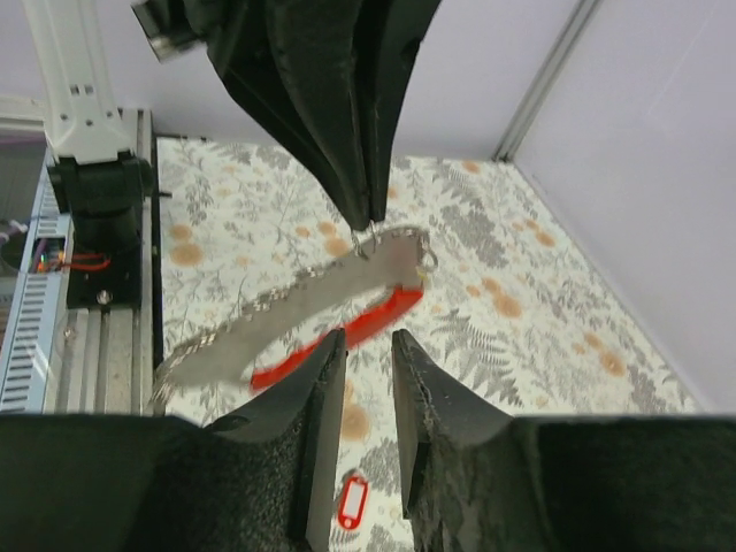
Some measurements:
What is the distance between the camera and point (23,24)? Roughly is fine.
Answer: I'd say 60 cm.
Along the viewing direction, how far away is point (561,159)? Roughly is fine.
Answer: 89 cm.
Give me the depth of point (492,222). Roughly is fine.
Answer: Depth: 80 cm.
Please report the distance between the lens and point (691,56). Roughly is fine.
Answer: Its depth is about 66 cm.
Work out how far point (243,105) is from the camera's viewpoint. Roughly is fine.
Answer: 17 cm, roughly.
How much distance separates the camera from point (136,59)? Roughly is fine.
Answer: Looks like 67 cm.
Depth to point (161,125), please. Roughly is fine.
Answer: 76 cm or so.
